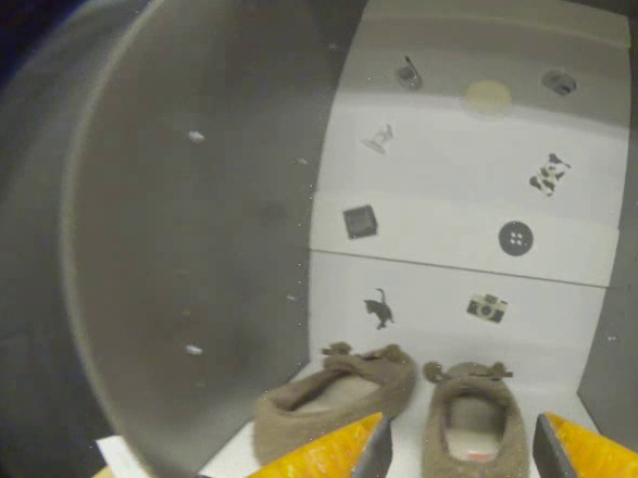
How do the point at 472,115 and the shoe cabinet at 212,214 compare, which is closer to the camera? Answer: shoe cabinet at 212,214
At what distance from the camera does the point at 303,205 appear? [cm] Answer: 38.3
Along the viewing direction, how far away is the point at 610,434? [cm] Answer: 18.5
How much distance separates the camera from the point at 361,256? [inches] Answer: 15.4
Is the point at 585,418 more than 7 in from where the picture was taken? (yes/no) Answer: yes
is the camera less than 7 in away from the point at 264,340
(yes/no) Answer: no
